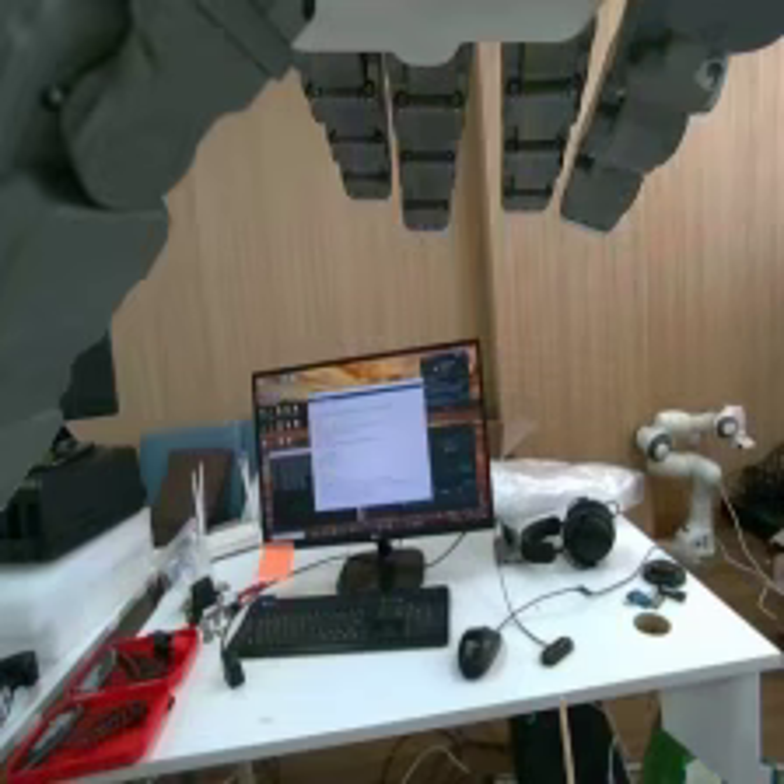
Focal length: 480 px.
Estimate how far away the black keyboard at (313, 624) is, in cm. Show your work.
Real size ≈ 41.8 cm
Edges: (238, 628), (445, 617)
Size in the image = √((445 − 238)² + (628 − 617)²) = 207 px
Depth = focal length × real size ÷ size in the image = 480 × 41.8 ÷ 207 = 96.9 cm
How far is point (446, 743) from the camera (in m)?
1.60
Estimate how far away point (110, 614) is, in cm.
112.9
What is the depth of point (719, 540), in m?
2.71
